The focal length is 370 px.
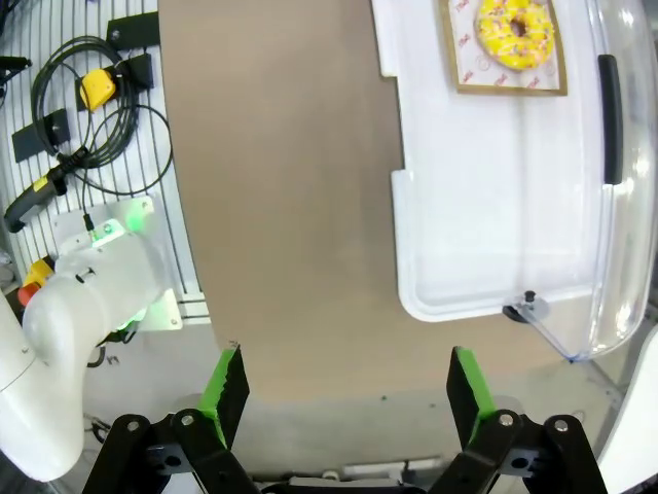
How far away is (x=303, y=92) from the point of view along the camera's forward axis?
0.373 m

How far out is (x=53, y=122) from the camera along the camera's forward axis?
1.614 feet

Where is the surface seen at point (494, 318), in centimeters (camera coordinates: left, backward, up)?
(-21.7, -45.6, -8.3)

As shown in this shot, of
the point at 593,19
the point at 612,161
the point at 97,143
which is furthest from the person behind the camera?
the point at 97,143

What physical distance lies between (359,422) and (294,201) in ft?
4.297

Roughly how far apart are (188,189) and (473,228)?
33.3cm

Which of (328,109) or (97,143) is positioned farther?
(97,143)

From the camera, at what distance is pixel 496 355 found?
47.6 cm

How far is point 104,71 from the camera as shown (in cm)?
45.3

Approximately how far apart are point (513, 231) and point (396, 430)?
1331 mm

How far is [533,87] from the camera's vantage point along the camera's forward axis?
0.352 meters

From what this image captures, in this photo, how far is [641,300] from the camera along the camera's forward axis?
27.5cm

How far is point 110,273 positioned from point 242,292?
0.205 meters

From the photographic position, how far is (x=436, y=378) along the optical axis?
0.490m

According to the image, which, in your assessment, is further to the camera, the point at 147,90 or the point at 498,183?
the point at 147,90

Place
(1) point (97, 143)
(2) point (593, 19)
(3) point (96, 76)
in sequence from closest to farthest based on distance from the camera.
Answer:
(2) point (593, 19) < (3) point (96, 76) < (1) point (97, 143)

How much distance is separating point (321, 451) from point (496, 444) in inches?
65.44

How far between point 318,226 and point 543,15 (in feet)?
1.183

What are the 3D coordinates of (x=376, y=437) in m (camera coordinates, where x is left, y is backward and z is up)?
(-0.204, -1.491, -0.798)

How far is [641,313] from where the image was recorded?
10.95 inches

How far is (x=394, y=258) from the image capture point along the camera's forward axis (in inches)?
16.98

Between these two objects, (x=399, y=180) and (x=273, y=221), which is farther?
(x=273, y=221)

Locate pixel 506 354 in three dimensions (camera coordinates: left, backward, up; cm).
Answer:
(-25.0, -47.6, -14.0)
